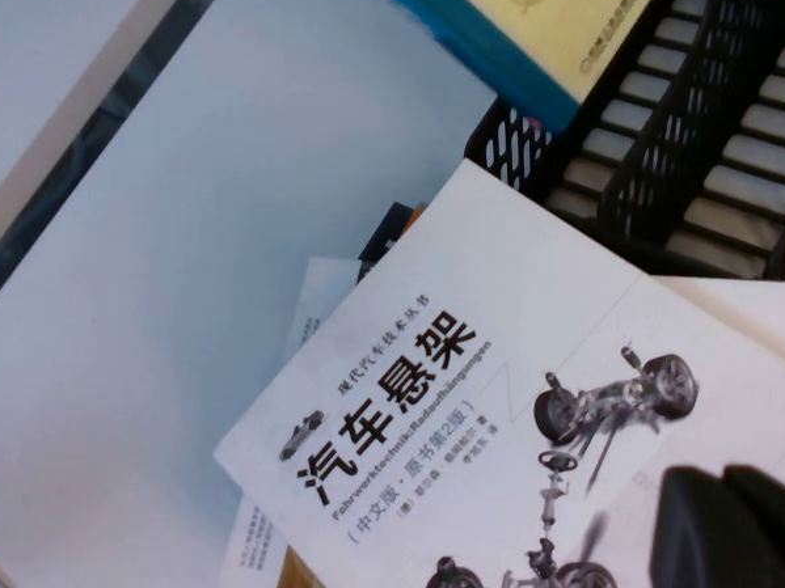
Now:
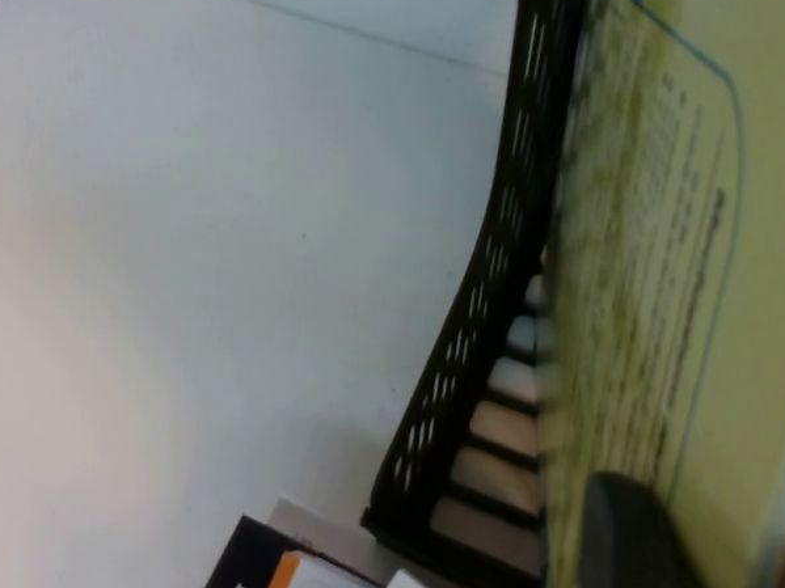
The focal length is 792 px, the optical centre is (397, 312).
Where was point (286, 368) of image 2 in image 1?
[422, 135]
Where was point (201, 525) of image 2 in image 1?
[359, 234]
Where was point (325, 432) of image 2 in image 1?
[446, 174]
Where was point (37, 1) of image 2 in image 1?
out of view
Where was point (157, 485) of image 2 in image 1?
[332, 211]
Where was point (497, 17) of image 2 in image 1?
out of view
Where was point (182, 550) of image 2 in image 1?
[346, 249]
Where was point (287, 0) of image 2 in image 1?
out of view
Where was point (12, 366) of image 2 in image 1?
[244, 145]
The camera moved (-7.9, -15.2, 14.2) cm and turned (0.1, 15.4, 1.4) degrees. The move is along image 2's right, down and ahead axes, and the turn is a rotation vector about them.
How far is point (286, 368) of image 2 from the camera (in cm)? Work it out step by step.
Same point in image 1: (422, 135)
Lens distortion: small
With the camera's turn undone = (422, 135) rotated by (-0.1, -15.4, -1.4) degrees = (201, 133)
Shift in y = 133 - 368 = -235 px
Pixels from centre = 133 - 312 = -179 px
Depth = (focal length * move down - pixels from centre * move ahead) / shift = (792 * (-15.2) - (-179) * 14.2) / (-235) = (-12038.4 - (-2541.8)) / (-235) = -9496.6 / (-235) = 40.4 cm
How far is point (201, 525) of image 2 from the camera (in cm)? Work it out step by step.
Same point in image 1: (359, 234)
Lens distortion: small
With the camera's turn undone = (359, 234) rotated by (-0.1, -15.4, -1.4) degrees = (135, 235)
Shift in y = 235 - 525 = -290 px
Pixels from centre = 235 - 312 = -77 px
Depth = (focal length * move down - pixels from centre * move ahead) / shift = (792 * (-15.2) - (-77) * 14.2) / (-290) = (-12038.4 - (-1093.4)) / (-290) = -10945 / (-290) = 37.7 cm
